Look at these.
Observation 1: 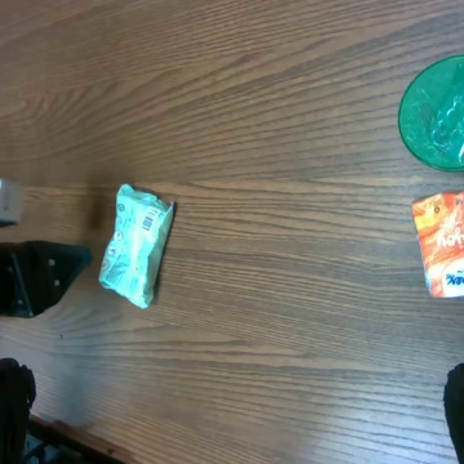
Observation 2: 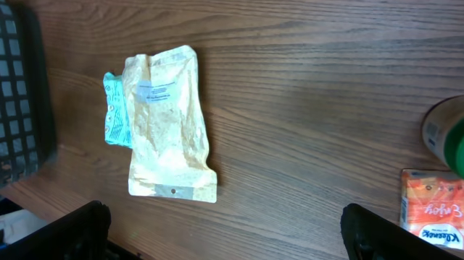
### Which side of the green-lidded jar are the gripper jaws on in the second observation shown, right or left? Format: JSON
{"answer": "left"}

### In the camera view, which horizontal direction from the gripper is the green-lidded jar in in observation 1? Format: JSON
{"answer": "right"}

